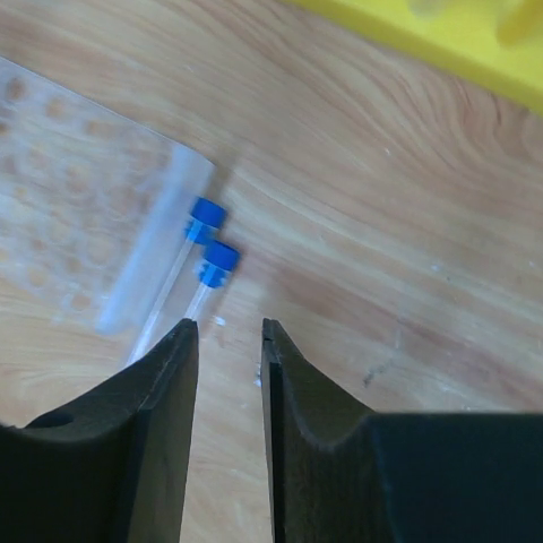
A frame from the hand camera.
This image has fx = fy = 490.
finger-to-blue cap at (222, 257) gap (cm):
5.1
